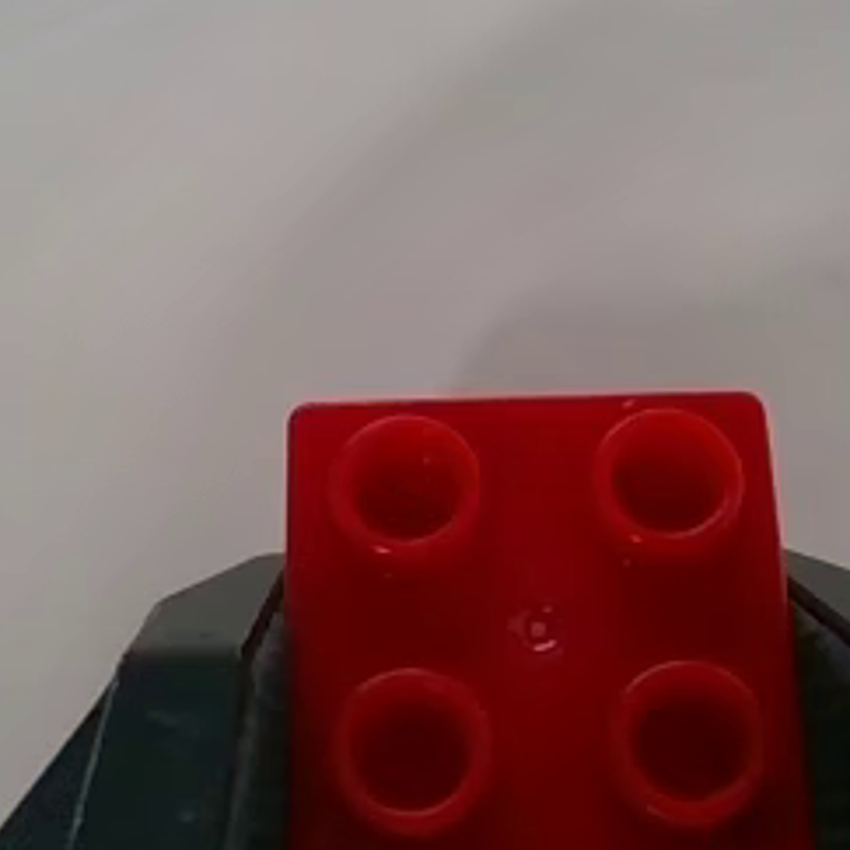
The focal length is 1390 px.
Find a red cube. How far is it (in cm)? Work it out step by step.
Position in the image: (543, 641)
Opposite edges: (289, 653), (789, 641)
Size in pixels = √((789 - 289)² + (653 - 641)²) = 500 px
True size ≈ 3.0 cm
Distance from the camera = focal length × true size / size in pixels = 1390 × 3.0 / 500 = 8.3 cm
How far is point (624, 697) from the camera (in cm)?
8.1
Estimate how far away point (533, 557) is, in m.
0.085
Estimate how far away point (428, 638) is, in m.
0.084
